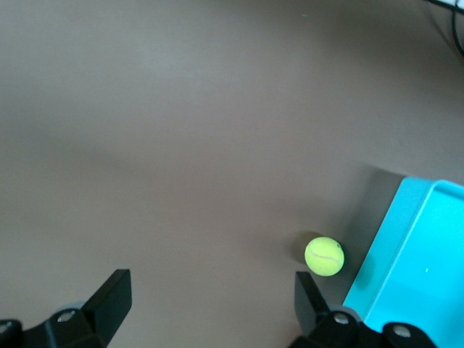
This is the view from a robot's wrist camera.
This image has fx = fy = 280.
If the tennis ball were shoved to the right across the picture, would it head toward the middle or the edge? the edge
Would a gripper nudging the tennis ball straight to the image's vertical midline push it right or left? left
